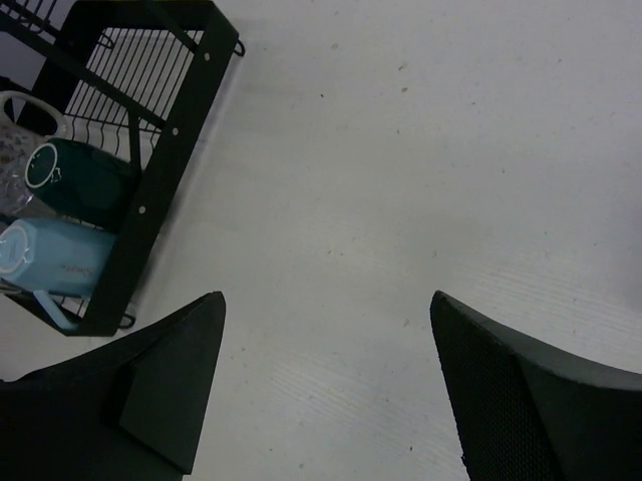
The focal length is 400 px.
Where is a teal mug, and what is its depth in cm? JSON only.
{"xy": [75, 180], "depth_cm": 37.7}
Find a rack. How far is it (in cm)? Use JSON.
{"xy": [170, 130], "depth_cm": 42.7}
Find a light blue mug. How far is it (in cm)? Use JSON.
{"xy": [55, 261], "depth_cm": 37.3}
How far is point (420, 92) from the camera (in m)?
0.387
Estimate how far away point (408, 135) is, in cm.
38.2
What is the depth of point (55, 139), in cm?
38.0
